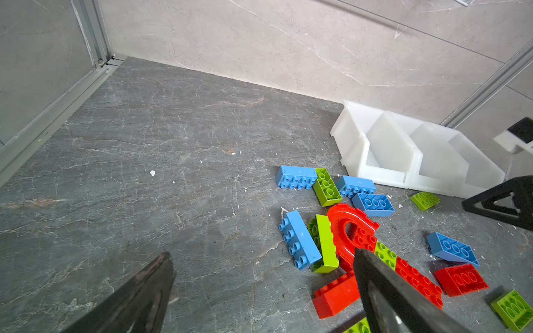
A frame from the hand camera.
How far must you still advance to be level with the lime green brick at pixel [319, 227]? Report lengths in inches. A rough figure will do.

About 5 in

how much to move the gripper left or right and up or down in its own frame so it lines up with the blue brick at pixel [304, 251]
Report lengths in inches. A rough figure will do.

2 in right, 4 in down

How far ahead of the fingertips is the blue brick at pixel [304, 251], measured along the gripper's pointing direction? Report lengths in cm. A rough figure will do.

About 10 cm

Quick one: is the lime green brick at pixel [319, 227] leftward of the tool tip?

No

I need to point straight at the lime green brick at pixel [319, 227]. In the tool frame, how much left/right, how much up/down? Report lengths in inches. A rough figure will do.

3 in right, 4 in down

